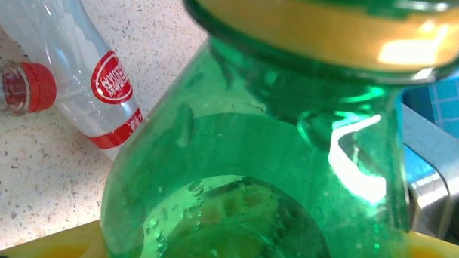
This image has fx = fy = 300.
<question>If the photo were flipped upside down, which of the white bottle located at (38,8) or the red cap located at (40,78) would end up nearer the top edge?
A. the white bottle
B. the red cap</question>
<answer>B</answer>
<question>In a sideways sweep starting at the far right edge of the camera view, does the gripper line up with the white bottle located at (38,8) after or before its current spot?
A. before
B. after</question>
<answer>B</answer>
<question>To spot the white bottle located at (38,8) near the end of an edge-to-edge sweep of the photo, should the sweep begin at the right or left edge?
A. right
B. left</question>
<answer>A</answer>
